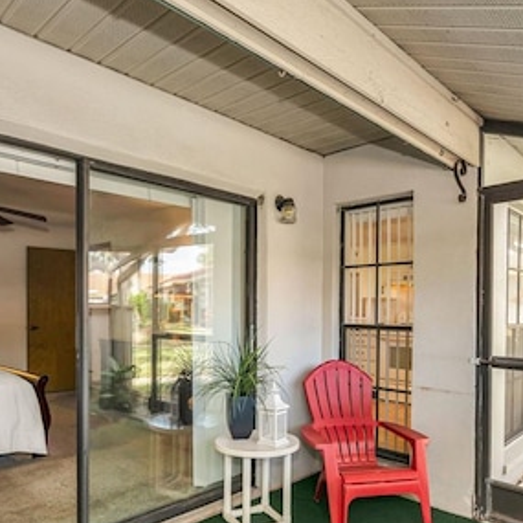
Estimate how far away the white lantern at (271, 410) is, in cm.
293.0
